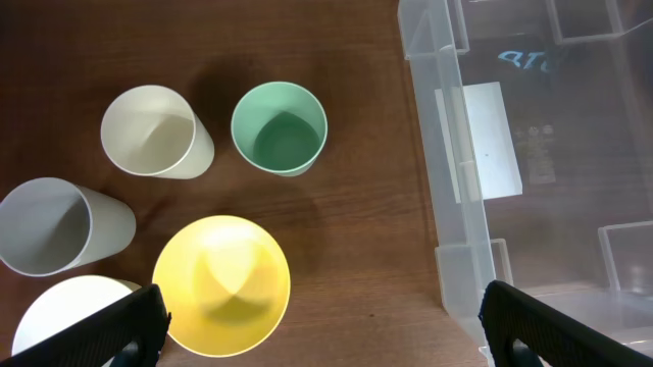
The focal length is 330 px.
If this image were projected onto a thin screen and watched from behind the screen, would the white cup located at (66, 225) appear to the right or left of the green cup located at (280, 116)?
A) left
B) right
B

To keep a napkin apart from the white cup located at (66, 225), which side of the photo, left or right, should it be placed on?
A) right
B) left
A

If an object at the centre and the yellow bowl located at (220, 270) were listed from left to right, would the yellow bowl located at (220, 270) be listed before or after the centre object?
A) before
B) after
A

